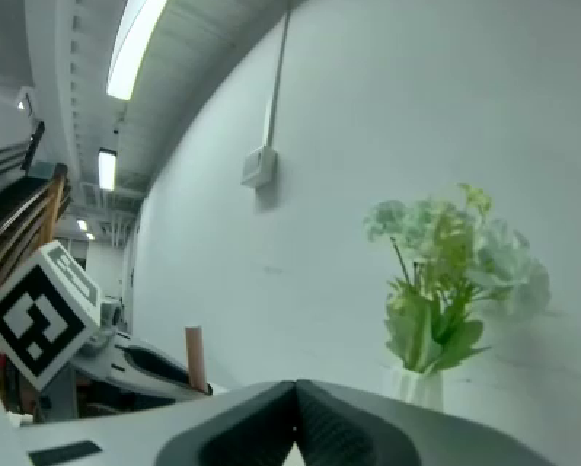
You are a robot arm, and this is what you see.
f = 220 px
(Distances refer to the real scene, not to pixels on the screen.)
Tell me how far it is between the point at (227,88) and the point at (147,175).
9.1 ft

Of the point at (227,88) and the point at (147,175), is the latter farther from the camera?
Yes

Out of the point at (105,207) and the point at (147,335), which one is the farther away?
The point at (105,207)

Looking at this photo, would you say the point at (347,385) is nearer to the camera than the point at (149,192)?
Yes

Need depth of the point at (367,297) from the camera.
1.0 ft

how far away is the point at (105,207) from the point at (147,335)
10.7 ft

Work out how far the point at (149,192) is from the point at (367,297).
10.5 ft

